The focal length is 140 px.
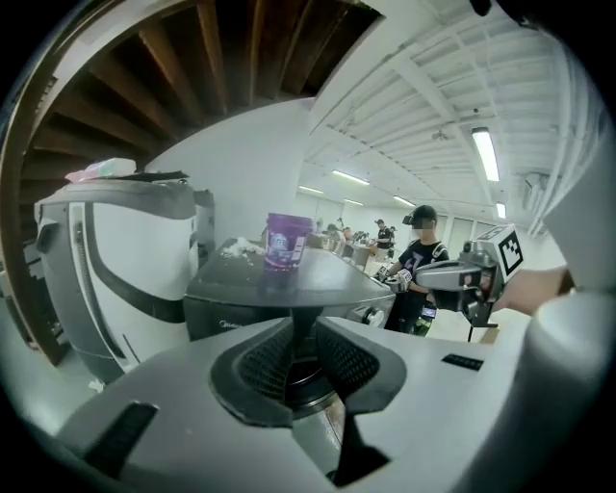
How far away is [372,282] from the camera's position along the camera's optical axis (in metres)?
0.48

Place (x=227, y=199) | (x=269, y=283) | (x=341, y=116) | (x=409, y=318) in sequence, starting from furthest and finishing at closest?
(x=341, y=116), (x=227, y=199), (x=409, y=318), (x=269, y=283)

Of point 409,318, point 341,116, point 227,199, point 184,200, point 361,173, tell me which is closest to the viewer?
point 184,200

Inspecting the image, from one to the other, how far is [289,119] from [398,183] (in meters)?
3.51

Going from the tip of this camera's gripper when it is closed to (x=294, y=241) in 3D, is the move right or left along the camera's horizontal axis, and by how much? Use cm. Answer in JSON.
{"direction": "left", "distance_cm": 3.9}

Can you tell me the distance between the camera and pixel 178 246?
413mm

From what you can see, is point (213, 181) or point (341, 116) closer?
point (213, 181)

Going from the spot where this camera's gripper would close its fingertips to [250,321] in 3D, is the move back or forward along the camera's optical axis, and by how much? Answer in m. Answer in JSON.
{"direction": "forward", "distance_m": 0.154}

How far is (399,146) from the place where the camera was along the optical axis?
1.93 metres

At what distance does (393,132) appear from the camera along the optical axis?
5.376 feet

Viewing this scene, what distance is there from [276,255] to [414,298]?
113.8 centimetres

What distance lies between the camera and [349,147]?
2.48 meters

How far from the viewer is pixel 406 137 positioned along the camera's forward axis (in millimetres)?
1623

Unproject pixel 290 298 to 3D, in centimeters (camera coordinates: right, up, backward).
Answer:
(-3.0, -11.3, -31.0)

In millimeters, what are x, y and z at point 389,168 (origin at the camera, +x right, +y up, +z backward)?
(1994, 1838, -2849)

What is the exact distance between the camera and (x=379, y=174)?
332.9cm

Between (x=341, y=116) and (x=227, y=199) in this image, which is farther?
(x=341, y=116)

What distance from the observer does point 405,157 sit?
2.18 metres

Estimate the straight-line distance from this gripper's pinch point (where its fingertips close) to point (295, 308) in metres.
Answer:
0.19

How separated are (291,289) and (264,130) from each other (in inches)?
66.14

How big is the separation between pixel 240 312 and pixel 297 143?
5.910 feet

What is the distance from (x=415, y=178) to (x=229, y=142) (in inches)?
152.35

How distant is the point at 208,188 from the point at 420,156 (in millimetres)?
3323

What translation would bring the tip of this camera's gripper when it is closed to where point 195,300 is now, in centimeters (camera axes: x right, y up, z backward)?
(-21.6, -4.9, -12.4)

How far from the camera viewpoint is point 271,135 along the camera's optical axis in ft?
4.33

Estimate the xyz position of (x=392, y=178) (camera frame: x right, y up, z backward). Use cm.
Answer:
(234.7, 183.8, -328.6)

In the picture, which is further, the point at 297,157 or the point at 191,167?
the point at 297,157
